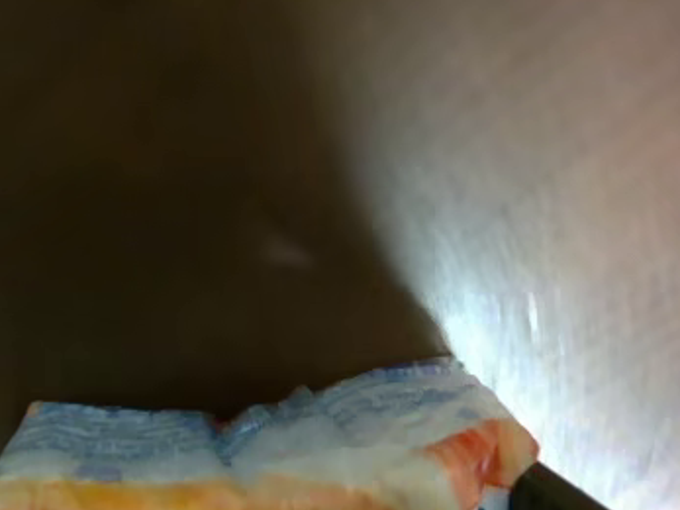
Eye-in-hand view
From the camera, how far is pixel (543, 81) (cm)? about 9.0 centimetres
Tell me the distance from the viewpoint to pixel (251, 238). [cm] about 8.7 centimetres
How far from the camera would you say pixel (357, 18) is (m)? about 0.081 metres
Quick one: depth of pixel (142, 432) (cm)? about 8.6 centimetres
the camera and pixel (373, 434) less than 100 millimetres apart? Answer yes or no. yes
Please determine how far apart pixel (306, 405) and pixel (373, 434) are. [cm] about 1.9 centimetres
